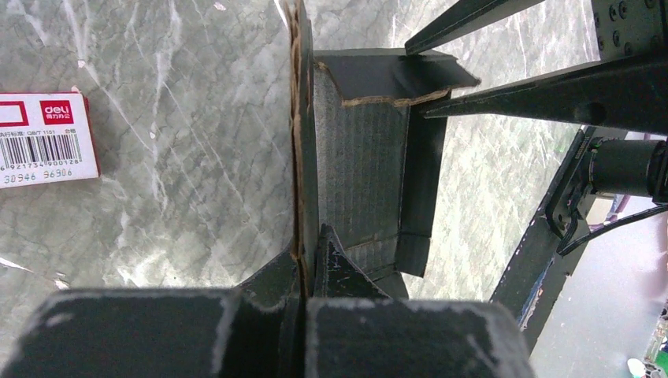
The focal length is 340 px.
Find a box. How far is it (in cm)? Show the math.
Pixel: (47, 153)
Edges: (48, 93), (50, 181)
Size in the image = sqrt((50 - 48)^2 + (181 - 93)^2) = 88 px
Physical size ≈ 3.7 cm
Distance = focal length * physical size / size in the image = 340 * 3.7 / 88 = 14.3 cm
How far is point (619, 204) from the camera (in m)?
0.469
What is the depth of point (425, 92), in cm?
14.7
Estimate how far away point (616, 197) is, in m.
0.464
